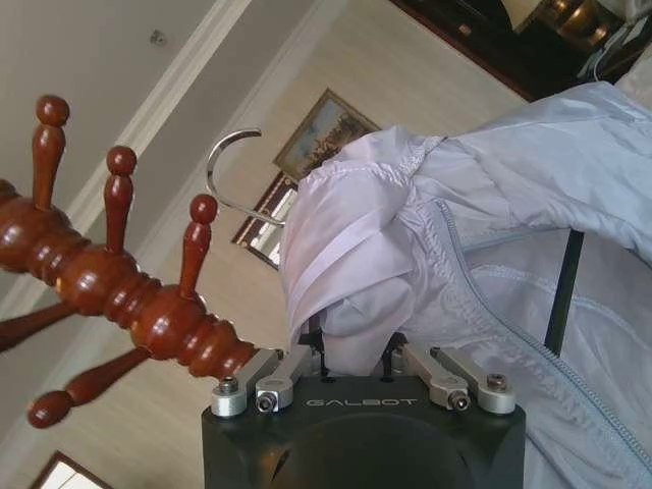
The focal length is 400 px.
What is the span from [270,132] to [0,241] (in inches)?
128.62

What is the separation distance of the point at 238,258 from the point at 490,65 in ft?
9.083

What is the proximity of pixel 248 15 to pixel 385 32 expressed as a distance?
55.98 inches

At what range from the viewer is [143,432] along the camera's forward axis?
3.520 m

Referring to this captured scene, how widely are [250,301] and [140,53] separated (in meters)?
2.069

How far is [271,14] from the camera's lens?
296.7 cm

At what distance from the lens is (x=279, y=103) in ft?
11.634

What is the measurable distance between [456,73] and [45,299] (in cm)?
365.0

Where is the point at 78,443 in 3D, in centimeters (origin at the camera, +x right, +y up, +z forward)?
(-219.8, -171.9, 352.0)

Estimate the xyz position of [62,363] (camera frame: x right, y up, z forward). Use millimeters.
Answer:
(-2324, -998, 3494)

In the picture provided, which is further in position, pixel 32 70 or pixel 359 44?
pixel 359 44

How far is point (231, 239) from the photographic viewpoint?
3.526 meters

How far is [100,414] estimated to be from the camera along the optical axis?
3516mm

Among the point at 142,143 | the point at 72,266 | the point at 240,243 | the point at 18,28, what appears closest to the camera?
the point at 72,266

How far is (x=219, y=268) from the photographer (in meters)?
3.525

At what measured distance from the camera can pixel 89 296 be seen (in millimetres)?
422

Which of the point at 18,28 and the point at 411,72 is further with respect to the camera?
the point at 411,72

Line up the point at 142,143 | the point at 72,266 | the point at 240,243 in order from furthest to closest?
the point at 240,243 > the point at 142,143 > the point at 72,266

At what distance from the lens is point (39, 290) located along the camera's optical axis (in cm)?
244.2

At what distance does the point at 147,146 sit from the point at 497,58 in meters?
2.948

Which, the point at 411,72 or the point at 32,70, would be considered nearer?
the point at 32,70

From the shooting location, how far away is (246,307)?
3.528 meters

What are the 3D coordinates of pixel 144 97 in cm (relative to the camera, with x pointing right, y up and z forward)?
(-111.3, 92.5, 242.3)
